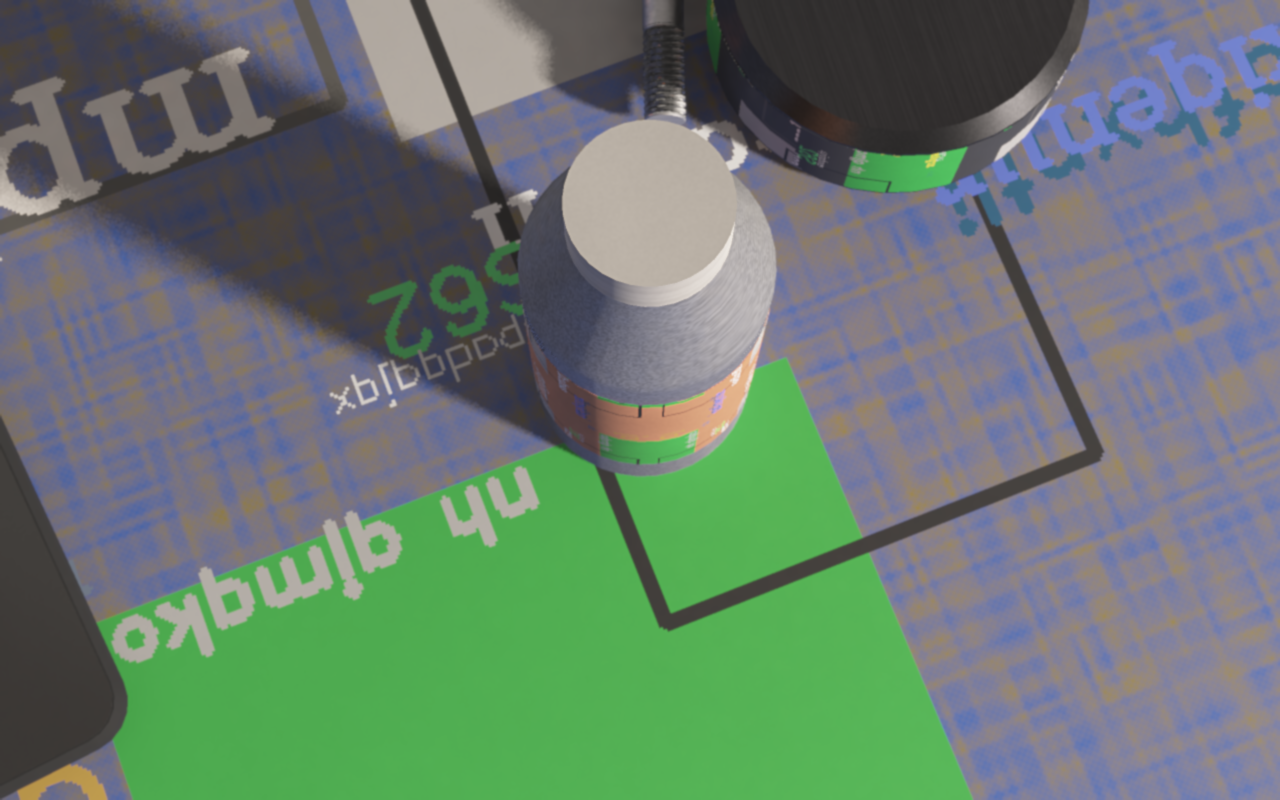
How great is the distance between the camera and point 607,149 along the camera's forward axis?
0.367 m

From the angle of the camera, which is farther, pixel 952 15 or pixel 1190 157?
pixel 1190 157

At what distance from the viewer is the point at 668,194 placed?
1.197 feet

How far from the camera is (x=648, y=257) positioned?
1.189ft

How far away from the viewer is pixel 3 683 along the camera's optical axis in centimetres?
46.1

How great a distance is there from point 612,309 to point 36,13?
201 millimetres

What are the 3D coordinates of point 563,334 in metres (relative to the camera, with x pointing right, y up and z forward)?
(-0.014, 0.012, 0.392)

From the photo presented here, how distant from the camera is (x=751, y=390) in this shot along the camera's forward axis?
485mm

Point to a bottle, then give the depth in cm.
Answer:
(645,298), 36.9 cm

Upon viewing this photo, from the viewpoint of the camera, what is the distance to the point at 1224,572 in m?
0.477

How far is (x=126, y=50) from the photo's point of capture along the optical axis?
0.502 metres

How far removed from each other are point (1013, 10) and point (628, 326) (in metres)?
0.141

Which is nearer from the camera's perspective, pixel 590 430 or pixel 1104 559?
pixel 590 430

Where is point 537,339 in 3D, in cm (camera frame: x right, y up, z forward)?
(-2.0, 1.2, 40.6)

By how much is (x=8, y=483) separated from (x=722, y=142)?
0.590 ft

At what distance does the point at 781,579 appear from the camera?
18.73 inches

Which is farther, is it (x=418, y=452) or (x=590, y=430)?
(x=418, y=452)

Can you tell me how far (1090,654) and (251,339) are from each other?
0.664 ft
